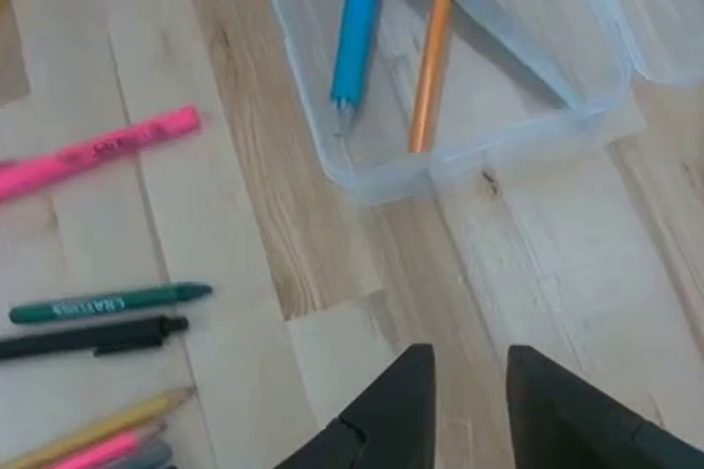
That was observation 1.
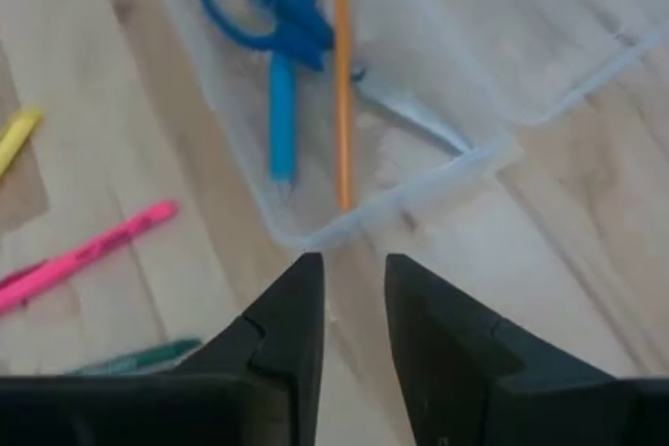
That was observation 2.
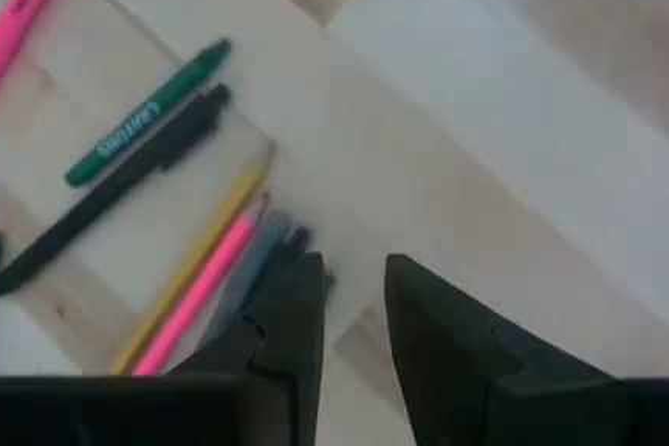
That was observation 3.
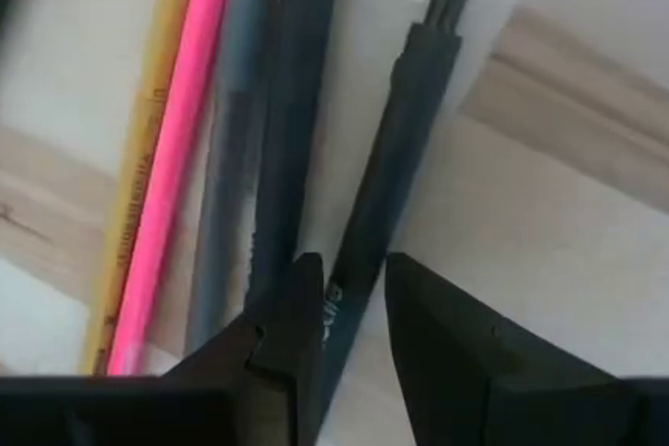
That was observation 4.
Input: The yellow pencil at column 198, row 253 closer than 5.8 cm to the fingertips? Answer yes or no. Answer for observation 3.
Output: No.
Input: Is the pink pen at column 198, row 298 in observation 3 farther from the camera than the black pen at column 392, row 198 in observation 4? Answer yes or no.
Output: Yes.
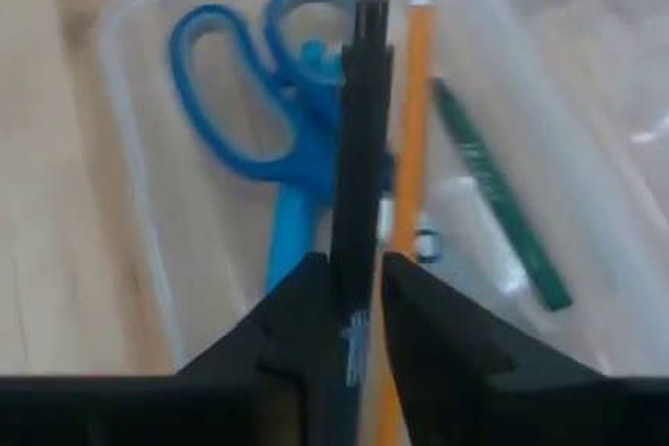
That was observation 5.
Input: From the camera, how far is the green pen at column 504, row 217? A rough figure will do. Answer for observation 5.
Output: 17 cm.
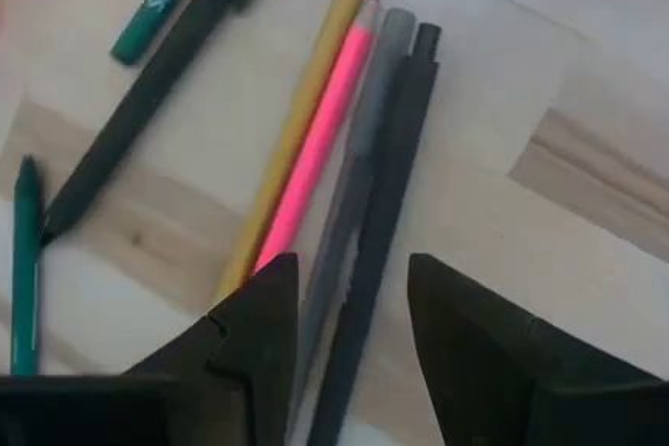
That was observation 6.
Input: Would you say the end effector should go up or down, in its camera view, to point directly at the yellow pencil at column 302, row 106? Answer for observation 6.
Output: Up.
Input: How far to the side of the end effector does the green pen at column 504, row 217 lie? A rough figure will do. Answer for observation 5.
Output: Right by 6 cm.
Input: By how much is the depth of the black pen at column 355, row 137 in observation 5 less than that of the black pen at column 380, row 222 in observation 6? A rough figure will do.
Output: 5 cm.
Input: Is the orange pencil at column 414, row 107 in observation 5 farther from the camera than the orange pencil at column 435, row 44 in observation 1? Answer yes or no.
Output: No.
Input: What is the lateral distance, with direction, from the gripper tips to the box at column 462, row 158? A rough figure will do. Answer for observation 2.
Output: Right by 7 cm.
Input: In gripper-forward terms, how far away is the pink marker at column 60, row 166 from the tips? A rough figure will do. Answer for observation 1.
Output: 17 cm.
